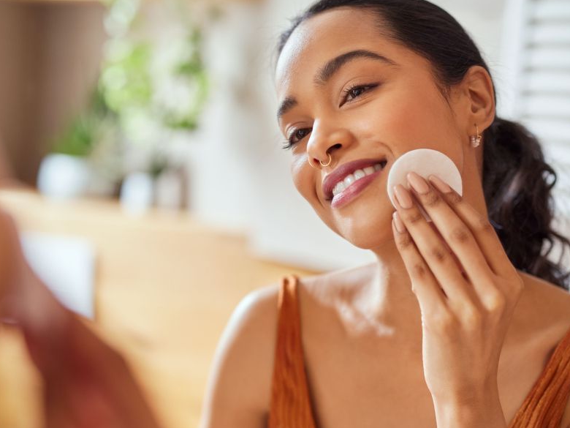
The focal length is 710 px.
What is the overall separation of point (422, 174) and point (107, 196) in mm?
1611

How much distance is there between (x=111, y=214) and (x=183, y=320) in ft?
1.18

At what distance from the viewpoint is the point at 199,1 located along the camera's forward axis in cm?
188

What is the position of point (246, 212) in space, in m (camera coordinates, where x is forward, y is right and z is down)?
(1.90, -0.10, 0.00)

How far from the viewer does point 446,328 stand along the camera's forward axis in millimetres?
644

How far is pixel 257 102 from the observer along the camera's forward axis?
5.76 feet

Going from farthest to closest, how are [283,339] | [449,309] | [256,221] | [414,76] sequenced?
[256,221] → [283,339] → [414,76] → [449,309]

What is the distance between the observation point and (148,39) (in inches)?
81.9

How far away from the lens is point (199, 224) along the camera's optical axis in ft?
6.21

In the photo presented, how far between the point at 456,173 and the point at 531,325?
0.26m

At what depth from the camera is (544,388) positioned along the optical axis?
795 millimetres

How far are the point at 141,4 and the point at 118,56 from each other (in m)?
0.18

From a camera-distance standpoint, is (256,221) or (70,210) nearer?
(256,221)

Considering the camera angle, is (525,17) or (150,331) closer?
(525,17)

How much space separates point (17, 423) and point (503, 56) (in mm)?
1785

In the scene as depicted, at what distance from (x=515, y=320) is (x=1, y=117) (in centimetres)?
201

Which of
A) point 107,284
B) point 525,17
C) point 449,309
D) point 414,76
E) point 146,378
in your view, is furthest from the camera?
point 107,284

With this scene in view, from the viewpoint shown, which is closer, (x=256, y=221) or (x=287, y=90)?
(x=287, y=90)

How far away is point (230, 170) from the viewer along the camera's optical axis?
6.28 feet

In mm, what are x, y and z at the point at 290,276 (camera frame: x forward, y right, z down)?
(962, 7, 85)

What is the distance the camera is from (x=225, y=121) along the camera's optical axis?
1.89 m

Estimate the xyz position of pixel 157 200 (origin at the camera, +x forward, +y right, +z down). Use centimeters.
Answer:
(202, -37, -4)

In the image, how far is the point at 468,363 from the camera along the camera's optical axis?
644mm
